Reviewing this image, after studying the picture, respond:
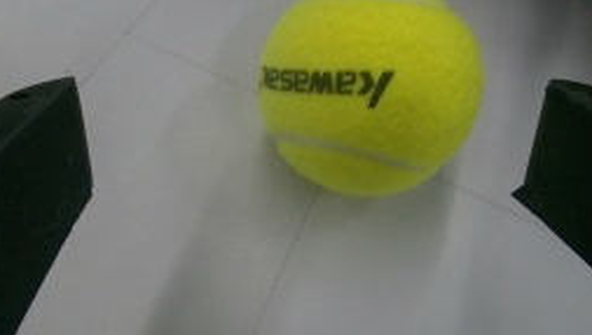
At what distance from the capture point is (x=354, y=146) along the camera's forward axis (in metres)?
0.133

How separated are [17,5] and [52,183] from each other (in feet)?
0.476

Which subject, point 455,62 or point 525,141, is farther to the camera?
point 525,141

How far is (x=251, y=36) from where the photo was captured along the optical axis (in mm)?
204

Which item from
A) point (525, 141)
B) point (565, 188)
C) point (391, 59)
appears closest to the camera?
point (565, 188)

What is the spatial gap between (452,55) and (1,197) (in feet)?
0.355

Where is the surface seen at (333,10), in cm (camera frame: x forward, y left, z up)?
(13.3, -1.0, 4.1)

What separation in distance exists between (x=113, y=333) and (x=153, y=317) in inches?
0.44

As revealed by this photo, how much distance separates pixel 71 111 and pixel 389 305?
0.115m

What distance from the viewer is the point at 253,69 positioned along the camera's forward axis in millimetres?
196

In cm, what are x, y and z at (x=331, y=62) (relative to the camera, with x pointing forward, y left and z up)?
(12.8, -0.9, 2.7)

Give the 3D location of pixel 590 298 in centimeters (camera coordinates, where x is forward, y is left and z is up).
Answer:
(17.6, -9.9, -4.4)

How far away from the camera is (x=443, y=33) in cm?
13.1

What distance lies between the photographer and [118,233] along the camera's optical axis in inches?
6.00

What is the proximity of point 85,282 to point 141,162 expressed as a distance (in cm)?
4.2

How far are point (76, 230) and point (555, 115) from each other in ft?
0.424

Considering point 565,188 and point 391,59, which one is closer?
point 565,188

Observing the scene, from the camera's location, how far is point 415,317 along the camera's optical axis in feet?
0.524

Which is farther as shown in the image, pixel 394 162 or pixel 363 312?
pixel 363 312

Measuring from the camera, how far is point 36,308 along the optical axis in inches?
5.40

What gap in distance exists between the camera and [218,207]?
164mm

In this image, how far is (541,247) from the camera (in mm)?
182

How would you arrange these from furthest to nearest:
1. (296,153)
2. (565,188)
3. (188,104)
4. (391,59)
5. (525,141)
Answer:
(525,141) → (188,104) → (296,153) → (391,59) → (565,188)
